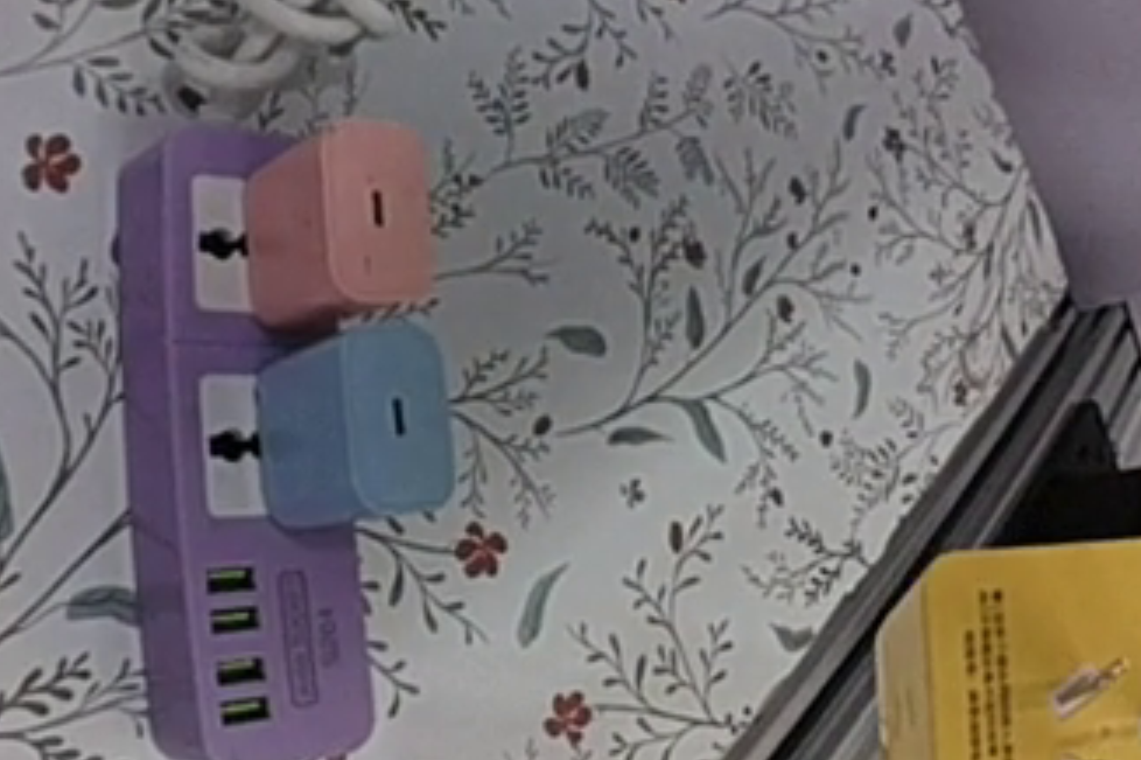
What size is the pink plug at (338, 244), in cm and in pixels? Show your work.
Actual size ≈ 4.1 cm
Endpoints: (331, 132), (344, 317)
Size in the image = √((344 − 331)² + (317 − 132)²) = 185 px
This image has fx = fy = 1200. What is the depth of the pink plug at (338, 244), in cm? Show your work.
Depth = focal length × actual size / size in the image = 1200 × 4.1 / 185 = 26.6 cm
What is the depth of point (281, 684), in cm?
26.9
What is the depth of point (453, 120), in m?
0.383
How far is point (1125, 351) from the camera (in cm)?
74.0
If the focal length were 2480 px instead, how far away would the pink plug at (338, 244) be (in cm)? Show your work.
Depth = focal length × actual size / size in the image = 2480 × 4.1 / 185 = 55.0 cm
